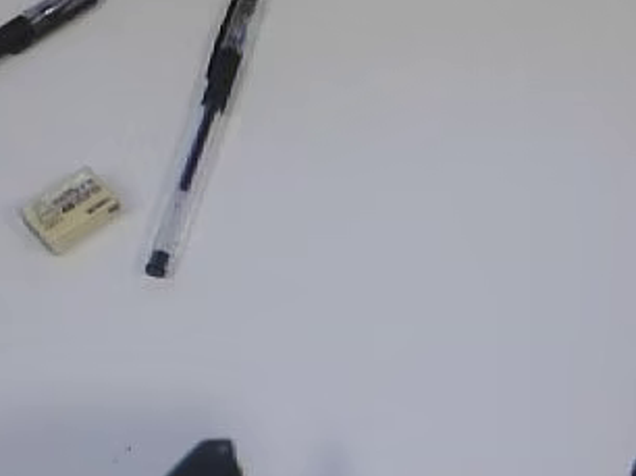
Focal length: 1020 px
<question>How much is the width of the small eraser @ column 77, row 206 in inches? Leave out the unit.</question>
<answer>0.9</answer>
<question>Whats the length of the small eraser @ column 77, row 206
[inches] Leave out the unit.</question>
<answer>1.3</answer>
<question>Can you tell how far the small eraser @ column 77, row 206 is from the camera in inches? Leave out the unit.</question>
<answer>15.9</answer>
